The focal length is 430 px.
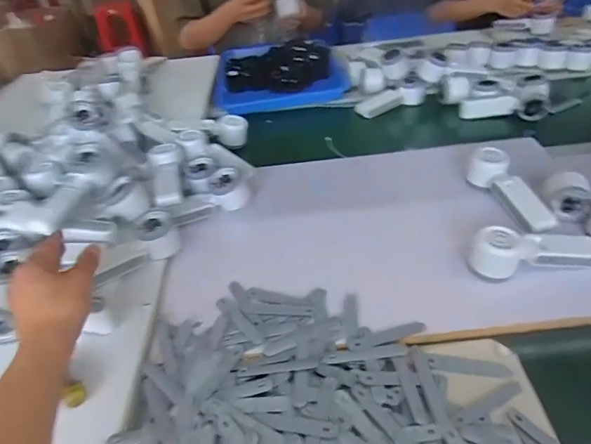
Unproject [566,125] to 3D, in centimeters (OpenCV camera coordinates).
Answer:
(67.1, -23.9, 105.8)

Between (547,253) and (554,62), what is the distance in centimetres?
73.0

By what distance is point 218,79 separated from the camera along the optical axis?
107.5 cm

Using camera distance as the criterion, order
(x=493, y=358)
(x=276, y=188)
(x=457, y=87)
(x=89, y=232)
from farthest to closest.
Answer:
(x=457, y=87) > (x=276, y=188) > (x=89, y=232) > (x=493, y=358)

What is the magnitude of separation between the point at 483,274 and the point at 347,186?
11.86 inches

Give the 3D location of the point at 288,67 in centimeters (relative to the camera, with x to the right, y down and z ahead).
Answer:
(-1.8, -41.5, 114.6)

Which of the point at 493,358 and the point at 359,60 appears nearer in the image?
the point at 493,358

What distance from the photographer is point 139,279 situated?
579mm

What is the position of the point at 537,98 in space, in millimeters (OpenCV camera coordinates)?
(477, -245, 845)

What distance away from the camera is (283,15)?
3.735ft

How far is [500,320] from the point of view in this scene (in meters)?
0.658

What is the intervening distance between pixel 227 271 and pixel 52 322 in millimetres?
383

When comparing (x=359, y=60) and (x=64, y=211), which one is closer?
(x=64, y=211)

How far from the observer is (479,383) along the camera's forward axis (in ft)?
1.535

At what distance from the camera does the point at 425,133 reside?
39.45 inches

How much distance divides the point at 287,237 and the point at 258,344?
0.303m

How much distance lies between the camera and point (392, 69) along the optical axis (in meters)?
0.988

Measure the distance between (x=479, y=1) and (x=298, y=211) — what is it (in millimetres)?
956

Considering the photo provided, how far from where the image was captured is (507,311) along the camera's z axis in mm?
653

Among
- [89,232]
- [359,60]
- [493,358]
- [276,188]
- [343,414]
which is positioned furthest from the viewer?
[359,60]

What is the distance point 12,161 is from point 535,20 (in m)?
1.376

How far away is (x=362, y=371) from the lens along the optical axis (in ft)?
1.536

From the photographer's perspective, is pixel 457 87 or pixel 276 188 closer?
pixel 276 188
